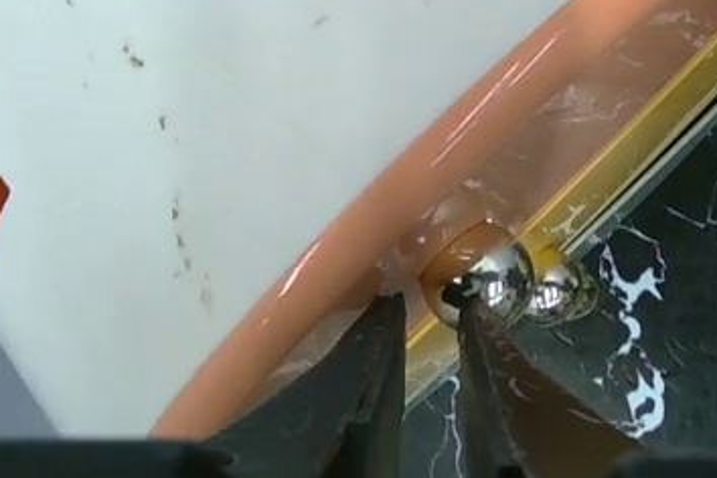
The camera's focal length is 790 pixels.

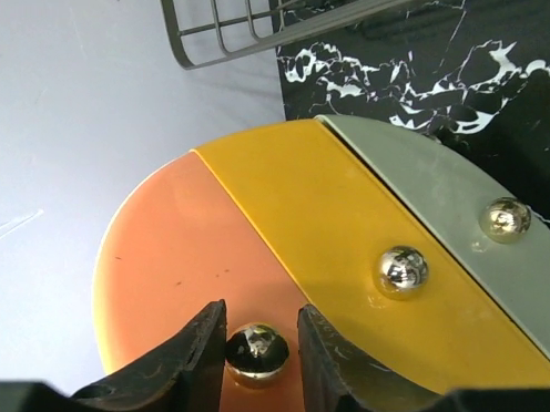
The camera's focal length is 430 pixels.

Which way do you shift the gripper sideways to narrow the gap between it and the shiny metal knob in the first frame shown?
right
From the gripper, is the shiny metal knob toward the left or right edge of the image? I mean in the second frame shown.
right
